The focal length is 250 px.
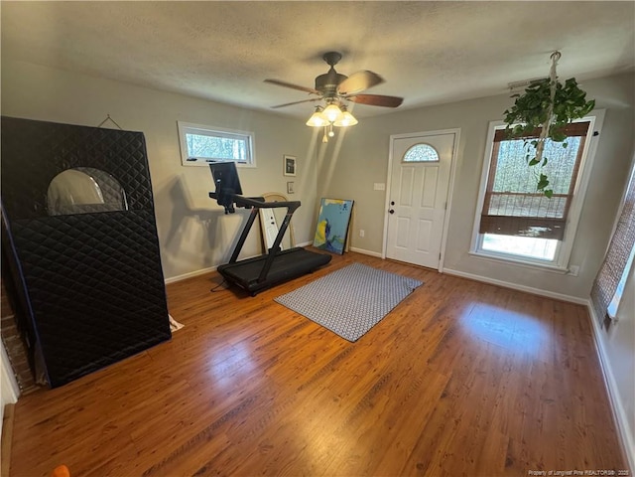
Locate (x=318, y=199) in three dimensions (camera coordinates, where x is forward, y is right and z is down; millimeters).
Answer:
(5000, 29, -776)

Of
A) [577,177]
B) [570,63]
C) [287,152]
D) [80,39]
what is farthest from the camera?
[287,152]

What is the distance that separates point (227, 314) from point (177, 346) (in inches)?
22.3

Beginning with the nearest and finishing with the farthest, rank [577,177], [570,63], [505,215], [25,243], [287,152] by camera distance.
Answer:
[25,243], [570,63], [577,177], [505,215], [287,152]

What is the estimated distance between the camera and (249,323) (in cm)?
246

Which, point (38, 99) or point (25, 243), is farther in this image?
point (38, 99)

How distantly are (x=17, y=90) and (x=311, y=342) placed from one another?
3.29m

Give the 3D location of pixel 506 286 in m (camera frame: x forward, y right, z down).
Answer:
(3.21, 2.40, 0.61)

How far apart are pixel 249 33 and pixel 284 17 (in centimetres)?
32

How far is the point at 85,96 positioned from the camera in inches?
96.0

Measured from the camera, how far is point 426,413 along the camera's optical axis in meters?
1.54

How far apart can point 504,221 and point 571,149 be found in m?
0.92

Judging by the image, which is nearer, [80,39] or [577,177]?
[80,39]

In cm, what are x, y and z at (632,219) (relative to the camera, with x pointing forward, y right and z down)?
(199, 249, -15)

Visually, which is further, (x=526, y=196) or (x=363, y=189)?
(x=363, y=189)

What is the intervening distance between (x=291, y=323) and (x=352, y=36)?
237 centimetres

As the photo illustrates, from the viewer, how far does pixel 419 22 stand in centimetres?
156

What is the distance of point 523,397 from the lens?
1.66 meters

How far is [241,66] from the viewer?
221 cm

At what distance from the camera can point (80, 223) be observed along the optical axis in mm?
1654

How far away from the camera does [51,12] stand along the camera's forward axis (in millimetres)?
1485

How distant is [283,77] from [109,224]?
196 cm

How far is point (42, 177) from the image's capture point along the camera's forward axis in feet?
4.95
